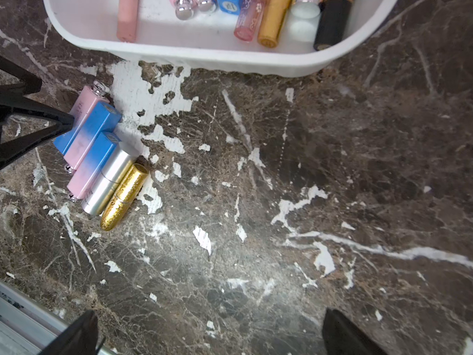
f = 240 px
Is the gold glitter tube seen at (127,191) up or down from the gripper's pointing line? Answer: down
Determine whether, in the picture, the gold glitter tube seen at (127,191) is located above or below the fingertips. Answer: above
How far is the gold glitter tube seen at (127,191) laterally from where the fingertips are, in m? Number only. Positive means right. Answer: -0.082
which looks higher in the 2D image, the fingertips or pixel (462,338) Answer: the fingertips
